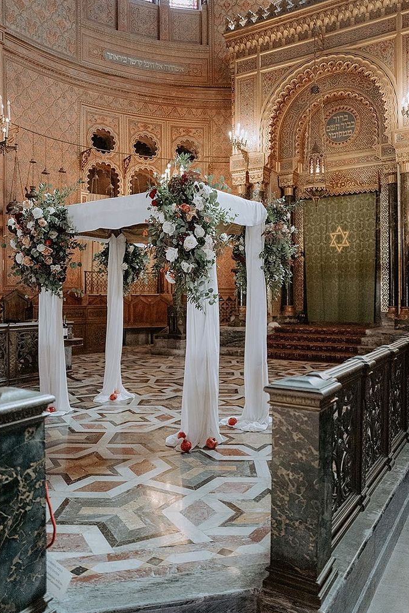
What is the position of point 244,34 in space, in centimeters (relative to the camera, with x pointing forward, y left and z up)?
(1239, -102, 690)

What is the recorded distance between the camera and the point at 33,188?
1002cm

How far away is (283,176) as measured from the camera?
1267 centimetres

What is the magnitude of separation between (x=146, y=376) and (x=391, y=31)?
29.4 ft

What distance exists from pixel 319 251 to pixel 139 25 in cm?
778

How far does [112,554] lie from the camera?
2.60 metres

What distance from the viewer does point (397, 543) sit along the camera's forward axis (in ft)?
11.8

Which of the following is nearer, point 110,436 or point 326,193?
point 110,436

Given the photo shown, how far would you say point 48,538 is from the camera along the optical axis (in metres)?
2.77

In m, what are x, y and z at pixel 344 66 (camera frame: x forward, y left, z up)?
(11.30, -3.24, 5.57)

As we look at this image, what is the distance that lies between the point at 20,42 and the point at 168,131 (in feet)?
14.2

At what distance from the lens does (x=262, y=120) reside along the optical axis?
40.2 feet

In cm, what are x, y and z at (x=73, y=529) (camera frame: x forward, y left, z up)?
(290, 77, -131)

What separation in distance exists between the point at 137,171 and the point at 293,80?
4522 mm

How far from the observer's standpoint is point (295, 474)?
2.17m

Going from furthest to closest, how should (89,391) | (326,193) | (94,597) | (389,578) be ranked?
(326,193)
(89,391)
(389,578)
(94,597)

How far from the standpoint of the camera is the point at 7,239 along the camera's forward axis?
395 inches

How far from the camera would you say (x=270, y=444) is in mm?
4649

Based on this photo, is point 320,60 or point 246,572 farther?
point 320,60

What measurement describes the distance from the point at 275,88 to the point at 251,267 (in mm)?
8437

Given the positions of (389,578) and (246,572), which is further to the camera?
(389,578)

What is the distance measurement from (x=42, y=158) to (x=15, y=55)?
84.5 inches

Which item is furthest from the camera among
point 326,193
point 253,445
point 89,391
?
point 326,193
